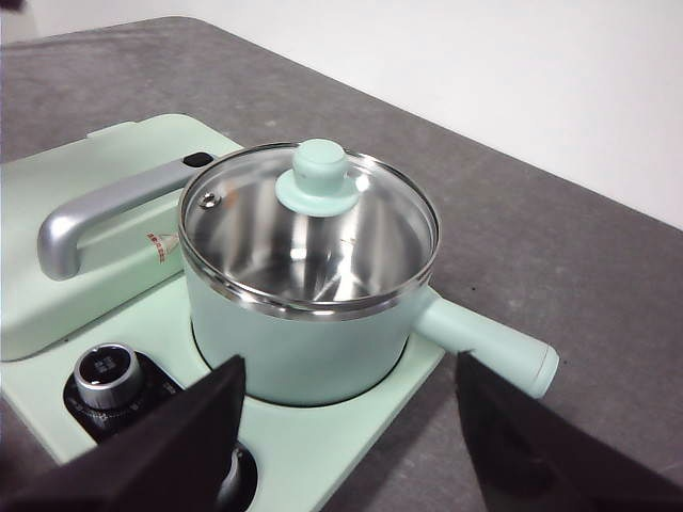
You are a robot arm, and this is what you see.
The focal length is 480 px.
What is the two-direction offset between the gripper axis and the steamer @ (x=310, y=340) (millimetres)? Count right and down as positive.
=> (-22, 61)
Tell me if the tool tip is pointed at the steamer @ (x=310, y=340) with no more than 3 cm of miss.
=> no
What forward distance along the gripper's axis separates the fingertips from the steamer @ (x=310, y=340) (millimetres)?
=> 114
